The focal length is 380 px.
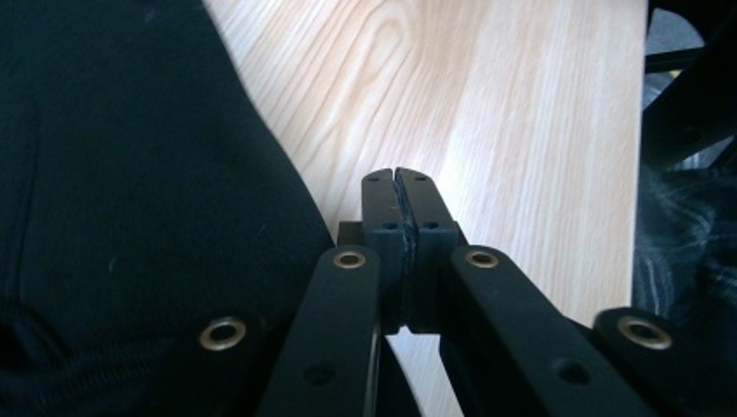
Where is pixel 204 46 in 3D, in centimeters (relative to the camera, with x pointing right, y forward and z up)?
(-5.0, 11.5, 5.0)

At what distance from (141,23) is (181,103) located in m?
0.027

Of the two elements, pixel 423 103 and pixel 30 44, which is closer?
pixel 30 44

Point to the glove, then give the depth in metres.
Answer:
[131,174], 0.093 metres

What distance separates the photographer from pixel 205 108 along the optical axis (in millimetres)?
107

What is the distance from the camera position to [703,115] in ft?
1.003

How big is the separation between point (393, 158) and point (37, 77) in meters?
0.098

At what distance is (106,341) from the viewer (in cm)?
8.1

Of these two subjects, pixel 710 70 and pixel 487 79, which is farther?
pixel 710 70

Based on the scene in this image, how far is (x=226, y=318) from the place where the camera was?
0.062m

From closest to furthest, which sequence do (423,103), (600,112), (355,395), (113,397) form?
(355,395), (113,397), (423,103), (600,112)

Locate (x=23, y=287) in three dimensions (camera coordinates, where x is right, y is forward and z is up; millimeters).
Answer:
(-73, 80, -17)

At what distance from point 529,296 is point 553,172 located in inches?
3.74

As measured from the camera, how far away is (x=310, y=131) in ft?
0.407

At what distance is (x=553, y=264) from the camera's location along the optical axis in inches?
5.20

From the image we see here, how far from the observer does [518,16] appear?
0.167 m

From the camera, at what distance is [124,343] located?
0.081m

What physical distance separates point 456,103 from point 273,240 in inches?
3.48
